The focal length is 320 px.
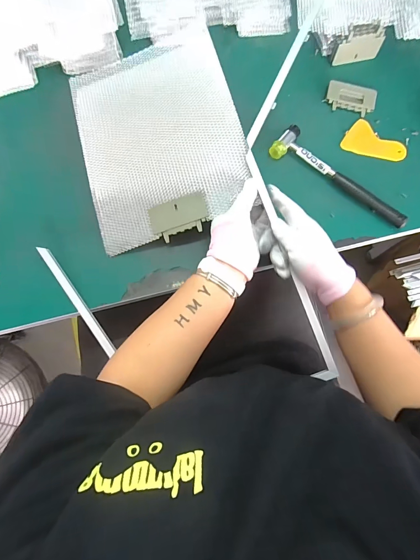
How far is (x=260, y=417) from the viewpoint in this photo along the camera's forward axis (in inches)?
11.12

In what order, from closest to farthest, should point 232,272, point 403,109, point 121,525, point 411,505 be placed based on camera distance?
point 121,525
point 411,505
point 232,272
point 403,109

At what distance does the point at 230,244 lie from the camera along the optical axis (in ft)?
1.37

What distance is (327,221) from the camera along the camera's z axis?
51.8 cm

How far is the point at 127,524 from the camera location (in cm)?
19.4

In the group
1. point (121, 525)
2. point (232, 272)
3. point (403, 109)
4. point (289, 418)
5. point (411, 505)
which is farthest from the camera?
point (403, 109)

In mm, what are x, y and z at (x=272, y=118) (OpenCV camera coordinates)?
(110, -286, 559)

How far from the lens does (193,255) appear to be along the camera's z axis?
492 millimetres

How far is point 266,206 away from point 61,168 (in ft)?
1.09

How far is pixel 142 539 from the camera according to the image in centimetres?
18.6

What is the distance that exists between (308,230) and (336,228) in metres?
0.12

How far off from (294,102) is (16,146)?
48.3 centimetres

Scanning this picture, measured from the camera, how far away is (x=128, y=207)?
48.7 centimetres

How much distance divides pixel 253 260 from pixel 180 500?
0.953 ft

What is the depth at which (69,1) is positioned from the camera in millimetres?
554

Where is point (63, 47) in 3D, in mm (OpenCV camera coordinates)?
(-257, -407, 554)

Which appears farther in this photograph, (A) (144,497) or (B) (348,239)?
(B) (348,239)

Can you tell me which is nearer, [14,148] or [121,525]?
[121,525]

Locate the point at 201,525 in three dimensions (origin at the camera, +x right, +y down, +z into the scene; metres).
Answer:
(-0.005, 0.151, 0.194)

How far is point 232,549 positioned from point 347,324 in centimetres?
30.7

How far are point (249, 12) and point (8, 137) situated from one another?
18.79 inches

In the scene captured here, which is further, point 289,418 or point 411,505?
point 289,418

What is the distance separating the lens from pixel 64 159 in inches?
20.01
